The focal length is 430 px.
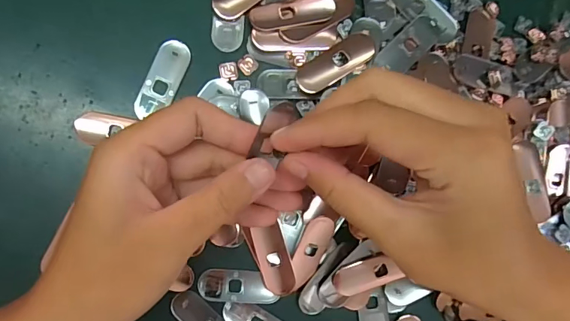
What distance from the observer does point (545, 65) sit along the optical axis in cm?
28.8

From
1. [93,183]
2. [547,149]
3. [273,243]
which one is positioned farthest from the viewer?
[547,149]

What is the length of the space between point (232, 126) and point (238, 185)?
1.05 inches

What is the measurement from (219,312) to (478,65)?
0.710 feet

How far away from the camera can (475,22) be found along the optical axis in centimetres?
28.2

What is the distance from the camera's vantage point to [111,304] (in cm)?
16.5

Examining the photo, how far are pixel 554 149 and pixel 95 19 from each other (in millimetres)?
628

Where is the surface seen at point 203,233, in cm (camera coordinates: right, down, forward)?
(-3.5, 3.1, 17.7)

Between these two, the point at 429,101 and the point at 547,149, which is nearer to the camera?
the point at 429,101

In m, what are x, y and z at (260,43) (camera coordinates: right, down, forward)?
(-0.015, -0.068, 0.256)

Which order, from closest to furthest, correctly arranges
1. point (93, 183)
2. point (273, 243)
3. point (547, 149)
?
point (93, 183)
point (273, 243)
point (547, 149)

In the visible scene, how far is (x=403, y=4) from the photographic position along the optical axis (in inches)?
10.69

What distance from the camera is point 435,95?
0.586 ft

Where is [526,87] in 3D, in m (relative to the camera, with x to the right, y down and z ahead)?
(0.150, -0.044, 0.285)

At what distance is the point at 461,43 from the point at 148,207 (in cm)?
21.3

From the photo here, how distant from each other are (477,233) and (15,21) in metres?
0.630

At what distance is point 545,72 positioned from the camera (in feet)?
0.944

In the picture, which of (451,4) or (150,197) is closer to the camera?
(150,197)

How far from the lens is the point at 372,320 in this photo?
0.264 m

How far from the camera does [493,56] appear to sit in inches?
11.18

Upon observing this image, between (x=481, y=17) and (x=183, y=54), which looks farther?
(x=481, y=17)

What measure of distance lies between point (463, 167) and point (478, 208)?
0.058ft

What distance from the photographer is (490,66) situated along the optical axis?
277mm
